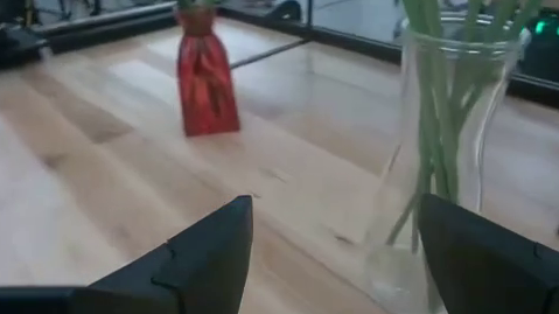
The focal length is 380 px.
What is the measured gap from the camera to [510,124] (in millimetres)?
357

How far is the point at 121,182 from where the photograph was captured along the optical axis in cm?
30.1

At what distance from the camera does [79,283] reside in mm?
224

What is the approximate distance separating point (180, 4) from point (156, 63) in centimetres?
22.2

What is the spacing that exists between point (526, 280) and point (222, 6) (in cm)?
74.0

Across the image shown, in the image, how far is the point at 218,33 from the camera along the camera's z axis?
0.628 m

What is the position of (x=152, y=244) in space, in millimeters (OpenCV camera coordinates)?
(-80, 55, 246)

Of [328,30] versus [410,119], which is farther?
[328,30]

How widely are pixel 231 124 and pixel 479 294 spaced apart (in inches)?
11.75

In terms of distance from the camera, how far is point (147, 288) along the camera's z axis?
0.195 feet

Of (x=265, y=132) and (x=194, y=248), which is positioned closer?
(x=194, y=248)

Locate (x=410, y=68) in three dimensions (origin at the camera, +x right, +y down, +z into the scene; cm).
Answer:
(5.2, -3.5, 14.6)

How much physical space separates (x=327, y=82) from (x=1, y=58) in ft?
1.377

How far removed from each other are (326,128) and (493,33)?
234mm

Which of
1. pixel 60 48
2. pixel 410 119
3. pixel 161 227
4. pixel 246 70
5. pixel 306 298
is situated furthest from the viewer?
pixel 60 48

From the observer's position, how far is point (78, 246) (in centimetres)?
24.7

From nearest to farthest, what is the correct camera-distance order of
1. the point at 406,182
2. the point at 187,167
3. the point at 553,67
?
1. the point at 406,182
2. the point at 187,167
3. the point at 553,67

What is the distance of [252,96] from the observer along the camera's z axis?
0.424 meters

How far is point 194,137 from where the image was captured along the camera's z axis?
355 millimetres

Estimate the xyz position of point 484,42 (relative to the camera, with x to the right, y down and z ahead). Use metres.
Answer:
(0.074, -0.041, 0.130)

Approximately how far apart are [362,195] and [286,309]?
0.108 metres

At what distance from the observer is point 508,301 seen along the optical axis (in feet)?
0.220
